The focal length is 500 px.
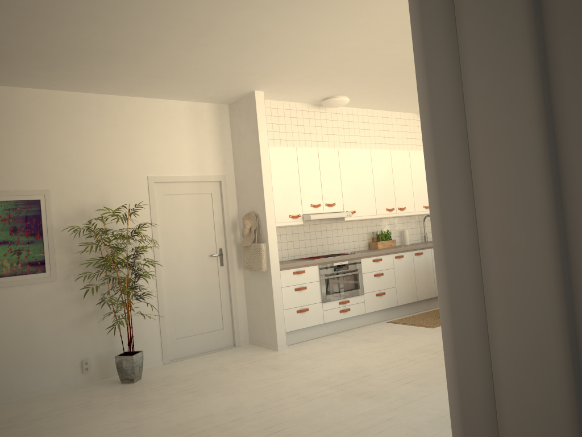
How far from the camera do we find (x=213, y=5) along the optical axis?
11.4ft

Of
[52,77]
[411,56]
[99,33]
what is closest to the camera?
[99,33]

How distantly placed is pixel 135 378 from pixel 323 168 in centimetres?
333

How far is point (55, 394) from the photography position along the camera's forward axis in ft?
15.3

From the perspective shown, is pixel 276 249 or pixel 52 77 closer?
pixel 52 77

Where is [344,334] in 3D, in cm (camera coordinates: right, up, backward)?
(64, -144, -606)

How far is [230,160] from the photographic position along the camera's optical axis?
20.0 feet

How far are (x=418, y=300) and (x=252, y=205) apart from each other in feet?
9.27

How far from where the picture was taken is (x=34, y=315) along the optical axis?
472 cm

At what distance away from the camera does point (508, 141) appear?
1.58 feet

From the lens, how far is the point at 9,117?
15.5ft

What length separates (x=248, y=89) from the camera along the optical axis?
5.55 metres

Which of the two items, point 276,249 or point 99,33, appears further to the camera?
point 276,249

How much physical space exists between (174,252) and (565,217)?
542 centimetres

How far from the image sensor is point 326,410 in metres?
3.61

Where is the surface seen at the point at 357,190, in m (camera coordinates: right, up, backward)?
(0.89, 0.33, -6.81)

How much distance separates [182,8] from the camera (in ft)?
11.4

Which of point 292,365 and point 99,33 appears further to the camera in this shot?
point 292,365

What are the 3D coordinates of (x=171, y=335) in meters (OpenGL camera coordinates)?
(-1.30, -1.32, -5.51)

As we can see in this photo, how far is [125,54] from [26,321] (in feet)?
8.56

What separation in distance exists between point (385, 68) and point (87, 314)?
3.93 metres

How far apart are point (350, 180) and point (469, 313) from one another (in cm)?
623

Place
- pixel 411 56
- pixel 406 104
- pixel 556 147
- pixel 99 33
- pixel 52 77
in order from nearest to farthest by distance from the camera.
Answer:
pixel 556 147
pixel 99 33
pixel 52 77
pixel 411 56
pixel 406 104
